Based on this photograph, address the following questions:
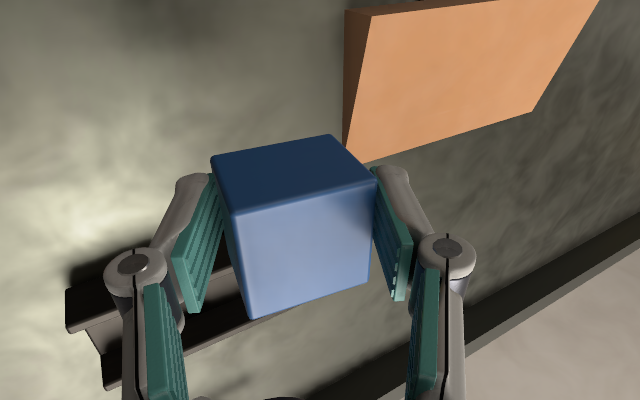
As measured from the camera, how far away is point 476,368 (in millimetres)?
2756

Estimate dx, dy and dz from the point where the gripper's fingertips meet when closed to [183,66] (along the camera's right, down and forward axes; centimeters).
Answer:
(-6.8, -8.1, 7.8)

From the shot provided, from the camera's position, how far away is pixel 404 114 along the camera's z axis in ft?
0.995

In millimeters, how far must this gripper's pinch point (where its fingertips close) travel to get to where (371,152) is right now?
194

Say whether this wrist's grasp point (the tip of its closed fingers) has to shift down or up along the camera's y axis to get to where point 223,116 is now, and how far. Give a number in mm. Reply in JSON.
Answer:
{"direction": "up", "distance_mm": 58}

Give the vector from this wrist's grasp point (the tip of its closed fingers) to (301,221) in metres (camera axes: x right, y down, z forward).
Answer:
(0.003, 0.001, -0.013)

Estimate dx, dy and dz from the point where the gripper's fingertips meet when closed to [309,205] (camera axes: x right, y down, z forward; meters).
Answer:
(0.006, -0.004, -0.015)

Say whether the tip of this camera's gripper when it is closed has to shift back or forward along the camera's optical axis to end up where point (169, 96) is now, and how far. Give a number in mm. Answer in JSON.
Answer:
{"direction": "forward", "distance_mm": 83}

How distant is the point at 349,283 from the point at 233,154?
0.067 metres

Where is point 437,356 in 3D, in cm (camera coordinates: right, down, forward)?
(2.4, 3.1, 7.7)

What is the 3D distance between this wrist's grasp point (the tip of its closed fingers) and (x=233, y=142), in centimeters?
13.4

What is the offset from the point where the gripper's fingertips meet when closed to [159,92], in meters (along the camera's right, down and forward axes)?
(-0.082, -0.066, 0.079)

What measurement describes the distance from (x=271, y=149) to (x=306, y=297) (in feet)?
0.188

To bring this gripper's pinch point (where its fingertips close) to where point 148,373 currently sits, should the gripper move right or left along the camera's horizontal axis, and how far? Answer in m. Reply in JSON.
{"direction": "left", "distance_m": 0.025}

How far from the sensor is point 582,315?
3.117m

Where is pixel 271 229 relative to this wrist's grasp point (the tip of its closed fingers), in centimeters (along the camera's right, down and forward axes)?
(-0.6, 0.4, -1.6)

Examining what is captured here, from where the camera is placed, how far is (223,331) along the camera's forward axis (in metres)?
0.292

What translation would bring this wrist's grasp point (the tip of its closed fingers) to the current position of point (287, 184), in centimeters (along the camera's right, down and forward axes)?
(-0.2, -1.0, -1.3)

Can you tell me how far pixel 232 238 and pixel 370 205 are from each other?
0.048m

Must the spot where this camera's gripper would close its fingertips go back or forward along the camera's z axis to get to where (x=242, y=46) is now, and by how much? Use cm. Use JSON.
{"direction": "forward", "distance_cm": 8.9}
